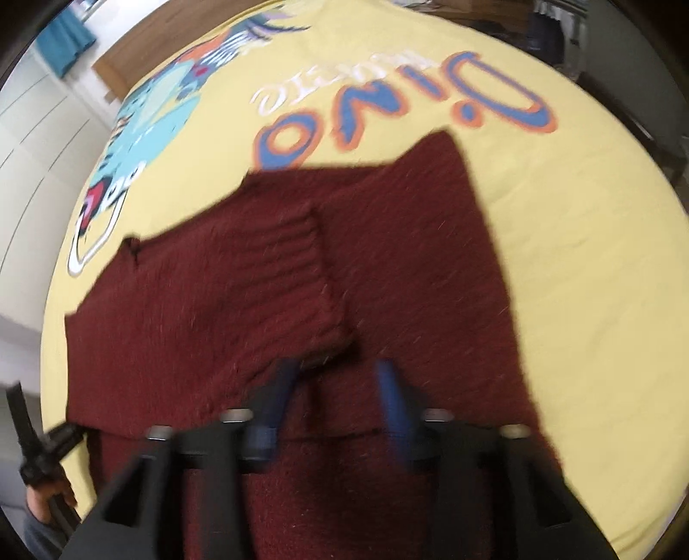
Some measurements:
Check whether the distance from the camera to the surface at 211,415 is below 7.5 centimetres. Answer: no
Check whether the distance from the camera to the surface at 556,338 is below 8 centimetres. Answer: no
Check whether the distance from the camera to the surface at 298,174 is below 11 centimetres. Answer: no
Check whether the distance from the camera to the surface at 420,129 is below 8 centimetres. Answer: no
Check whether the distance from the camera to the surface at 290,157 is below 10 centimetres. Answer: no
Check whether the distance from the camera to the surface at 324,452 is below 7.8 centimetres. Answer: no
